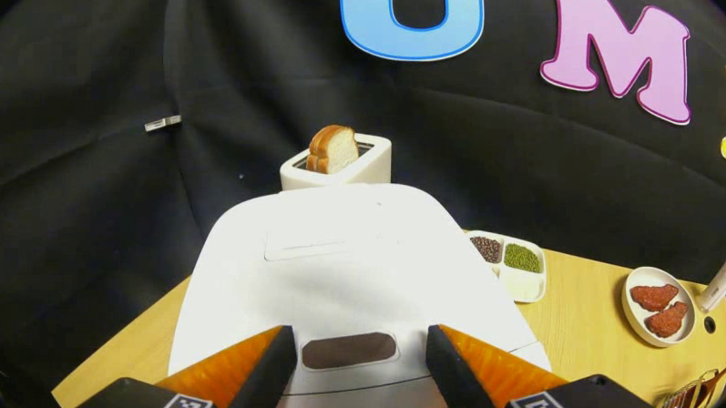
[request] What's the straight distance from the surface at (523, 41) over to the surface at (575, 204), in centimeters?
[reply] distance from the surface at (523, 41) to the surface at (575, 204) is roughly 35.1 centimeters
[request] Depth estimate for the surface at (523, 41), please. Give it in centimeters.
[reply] In camera coordinates, the surface at (523, 41) has a depth of 37.3 centimeters.
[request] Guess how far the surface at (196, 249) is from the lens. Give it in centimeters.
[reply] Measured from the camera, the surface at (196, 249) is 84.0 centimeters away.
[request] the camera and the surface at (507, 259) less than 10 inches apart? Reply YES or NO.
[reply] NO
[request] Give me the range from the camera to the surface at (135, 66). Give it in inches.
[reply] The depth of the surface at (135, 66) is 19.9 inches.
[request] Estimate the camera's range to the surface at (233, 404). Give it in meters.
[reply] The distance from the camera to the surface at (233, 404) is 0.072 meters.
